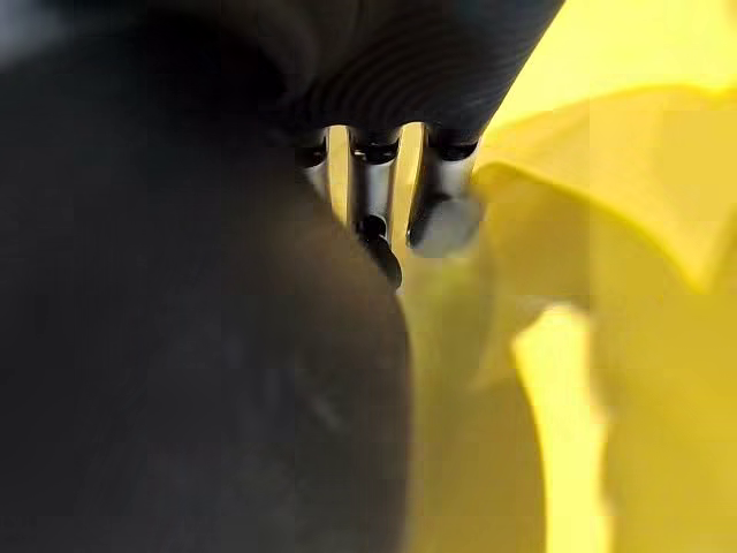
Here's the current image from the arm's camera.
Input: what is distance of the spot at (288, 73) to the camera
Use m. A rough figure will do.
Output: 0.07 metres.
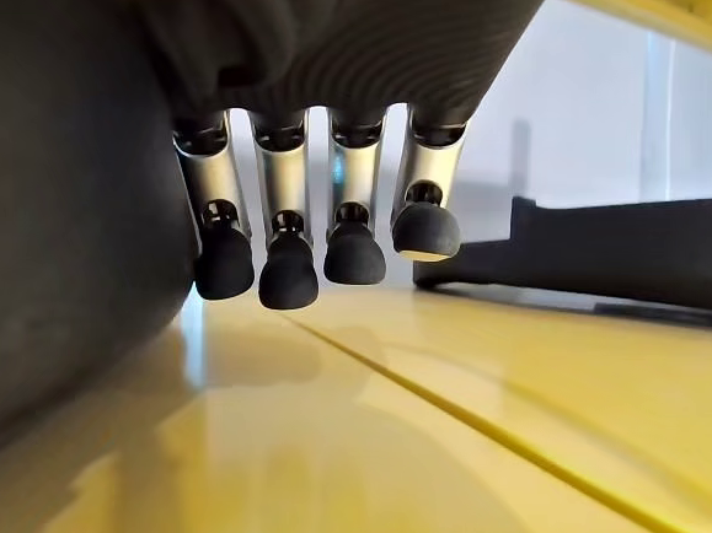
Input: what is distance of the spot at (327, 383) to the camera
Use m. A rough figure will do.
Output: 0.11 metres.
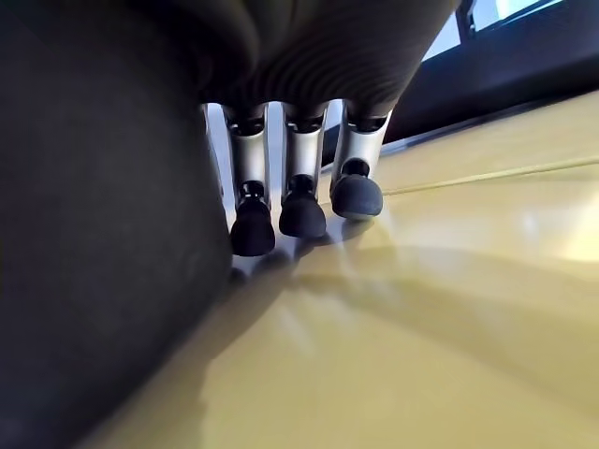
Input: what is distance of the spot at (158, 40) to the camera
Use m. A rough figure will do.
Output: 0.05 metres.
